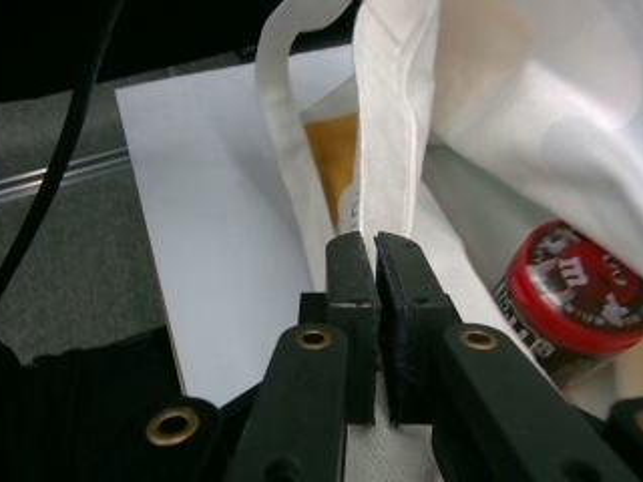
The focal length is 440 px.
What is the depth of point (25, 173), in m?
1.148
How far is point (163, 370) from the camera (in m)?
0.371
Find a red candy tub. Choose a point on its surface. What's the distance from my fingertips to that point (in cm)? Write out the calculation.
Where the fingertips would meet: at (365, 266), depth ≈ 11.2 cm
Red candy tub: at (577, 302), depth ≈ 18.7 cm
Ahead = object depth − fingertip depth = 18.7 − 11.2 = 7.5 cm
Right of the fingertips ≈ 9.7 cm
Down from the fingertips ≈ 2.0 cm
Total distance = √(ahead² + right² + down²) = √(7.5² + 9.7² + 2.0²) = 12.4 cm
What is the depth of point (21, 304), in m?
0.927
